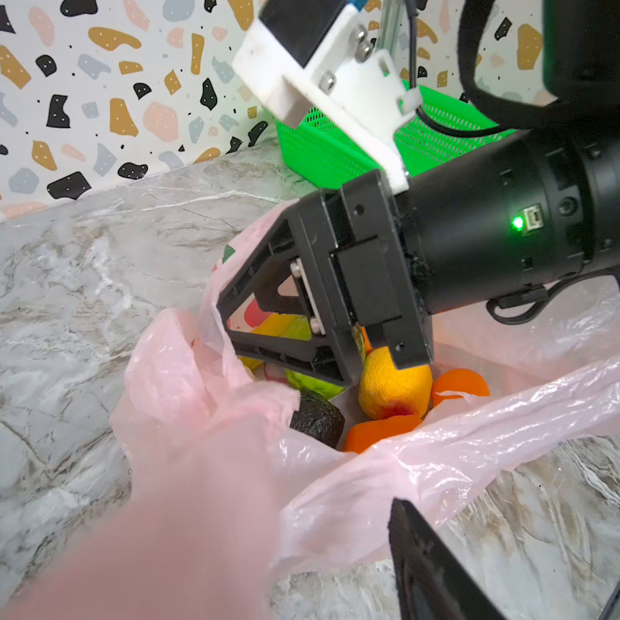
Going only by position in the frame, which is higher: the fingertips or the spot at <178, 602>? The fingertips.
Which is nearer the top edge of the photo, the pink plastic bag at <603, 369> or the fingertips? The pink plastic bag at <603, 369>.
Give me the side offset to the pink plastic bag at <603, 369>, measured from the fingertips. 14.9 cm right.
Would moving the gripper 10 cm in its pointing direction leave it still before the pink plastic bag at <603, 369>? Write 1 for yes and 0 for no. 0
